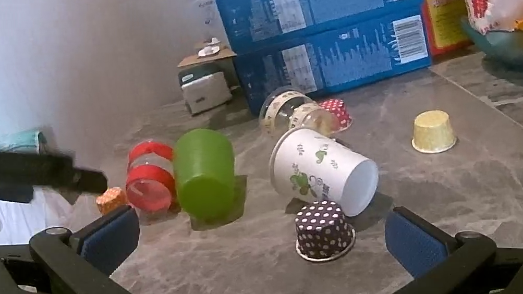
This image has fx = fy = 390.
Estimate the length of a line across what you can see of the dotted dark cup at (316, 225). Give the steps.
Real span ≈ 5.1 cm
Edge pixels: (305, 205), (336, 259)
Span in the image = sqrt((336 - 305)^2 + (259 - 205)^2) = 62 px
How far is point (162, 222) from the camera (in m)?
0.416
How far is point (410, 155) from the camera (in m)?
0.383
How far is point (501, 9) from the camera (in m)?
0.426
